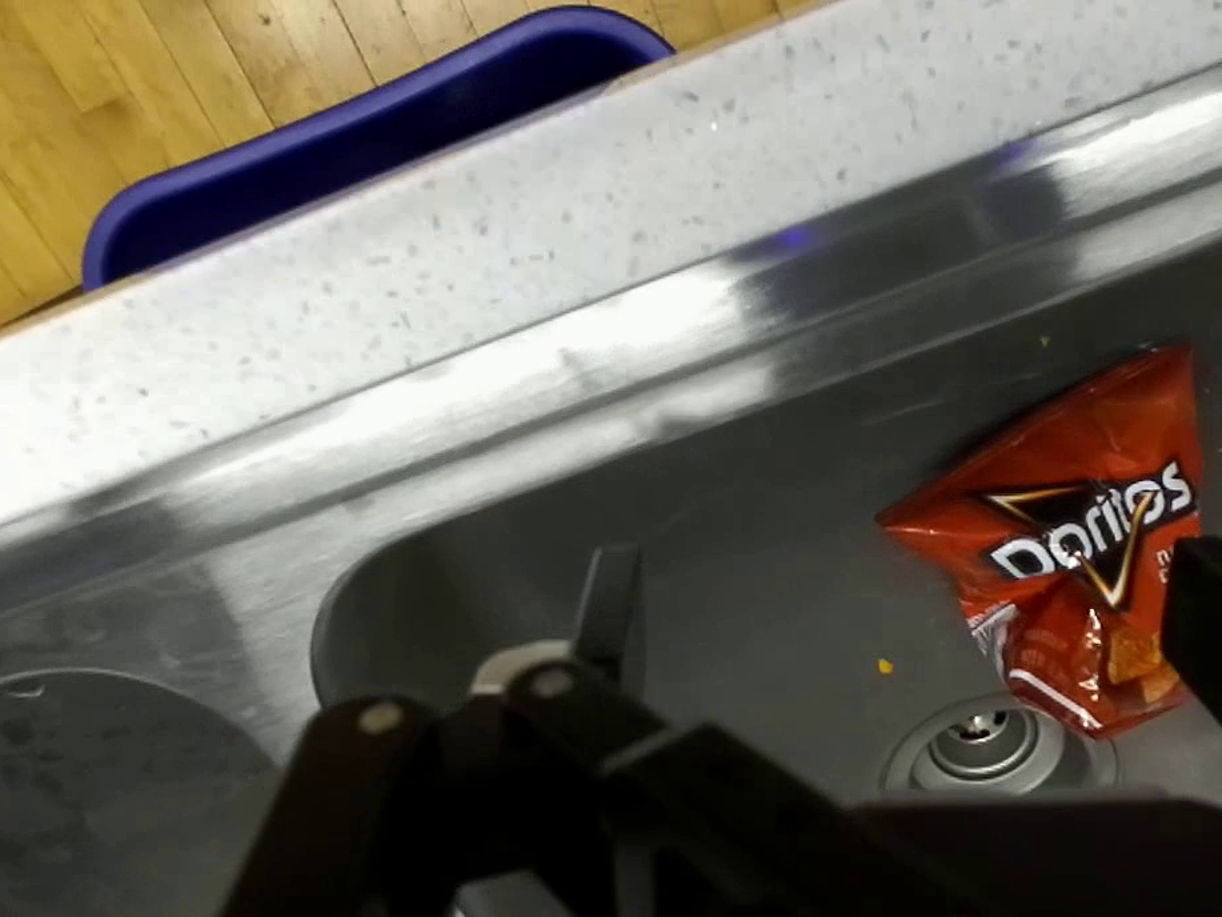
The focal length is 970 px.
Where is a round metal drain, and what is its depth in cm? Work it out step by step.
Location: (986, 744)
Edge pixels: (904, 740), (1112, 747)
Size in the image = √((1112 − 904)² + (747 − 740)²) = 208 px
Actual size ≈ 10.3 cm
Distance = focal length × actual size / size in the image = 970 × 10.3 / 208 = 48.0 cm
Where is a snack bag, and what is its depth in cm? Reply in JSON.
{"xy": [1052, 521], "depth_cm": 34.0}
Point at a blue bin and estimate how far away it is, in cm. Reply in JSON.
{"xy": [567, 48], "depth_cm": 54.1}
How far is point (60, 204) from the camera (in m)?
1.045
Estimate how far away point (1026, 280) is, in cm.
22.4
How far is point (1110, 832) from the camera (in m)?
0.090
